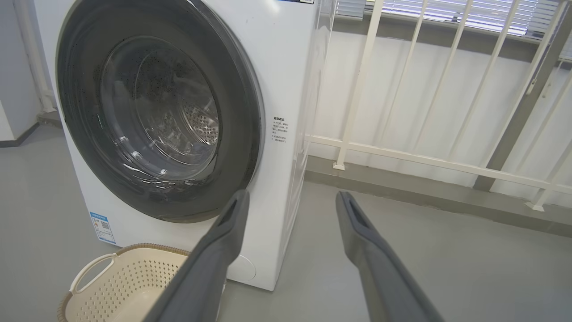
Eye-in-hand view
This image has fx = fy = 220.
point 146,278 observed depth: 54 centimetres
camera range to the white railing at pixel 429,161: 108 centimetres
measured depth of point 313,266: 67 centimetres
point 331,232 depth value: 81 centimetres
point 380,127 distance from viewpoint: 111 centimetres
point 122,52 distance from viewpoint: 42 centimetres
